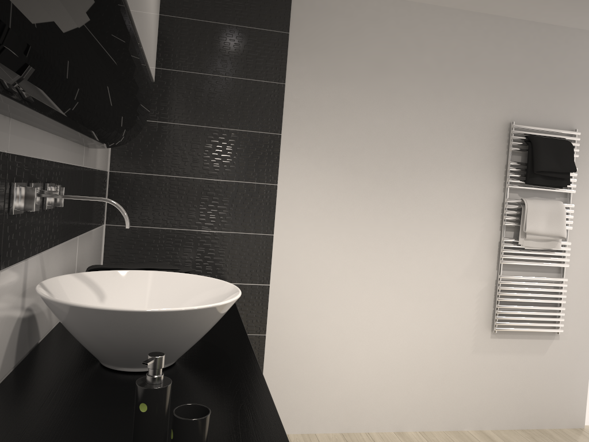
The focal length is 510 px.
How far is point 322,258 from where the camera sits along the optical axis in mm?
2901

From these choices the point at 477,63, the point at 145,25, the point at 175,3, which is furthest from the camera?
the point at 477,63

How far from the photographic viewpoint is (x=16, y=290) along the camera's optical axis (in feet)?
4.33

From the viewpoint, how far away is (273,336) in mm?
2859

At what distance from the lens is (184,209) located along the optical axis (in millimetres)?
2734

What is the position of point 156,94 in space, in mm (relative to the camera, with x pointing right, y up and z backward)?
(-725, 580, -2684)

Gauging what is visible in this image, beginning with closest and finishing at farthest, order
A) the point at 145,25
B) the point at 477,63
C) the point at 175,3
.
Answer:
the point at 145,25, the point at 175,3, the point at 477,63

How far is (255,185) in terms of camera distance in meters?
2.81

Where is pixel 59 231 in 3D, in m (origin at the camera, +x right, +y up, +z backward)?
(-0.79, -0.09, -1.72)

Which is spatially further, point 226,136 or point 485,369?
point 485,369

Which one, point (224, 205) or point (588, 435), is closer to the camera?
point (224, 205)

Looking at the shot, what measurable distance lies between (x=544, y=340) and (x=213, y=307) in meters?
2.68

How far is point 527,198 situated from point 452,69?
920mm

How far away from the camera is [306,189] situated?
9.41 feet

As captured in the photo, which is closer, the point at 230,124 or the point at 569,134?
the point at 230,124

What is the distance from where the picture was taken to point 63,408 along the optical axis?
1128 mm

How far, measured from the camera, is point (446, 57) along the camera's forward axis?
119 inches

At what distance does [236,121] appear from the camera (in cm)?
277

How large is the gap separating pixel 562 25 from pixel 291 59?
1724 millimetres

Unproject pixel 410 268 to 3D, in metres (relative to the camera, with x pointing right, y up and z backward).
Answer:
(0.69, -0.38, -3.01)

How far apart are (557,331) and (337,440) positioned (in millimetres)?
1524

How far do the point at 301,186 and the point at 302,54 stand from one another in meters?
0.73

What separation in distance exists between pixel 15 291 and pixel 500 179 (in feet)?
8.85
